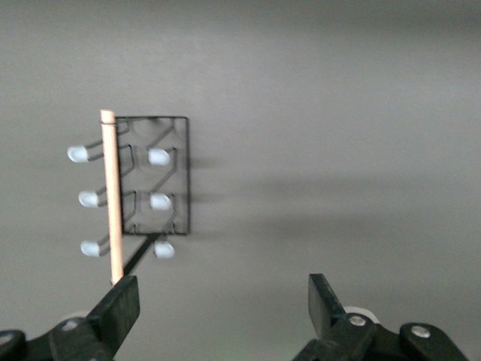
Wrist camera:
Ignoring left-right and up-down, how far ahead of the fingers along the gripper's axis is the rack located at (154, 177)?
Estimated 38.9 centimeters.

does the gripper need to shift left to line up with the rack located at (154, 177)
yes

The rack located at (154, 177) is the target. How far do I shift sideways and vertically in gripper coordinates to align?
Shift 15.7 centimeters left and 4.1 centimeters up.

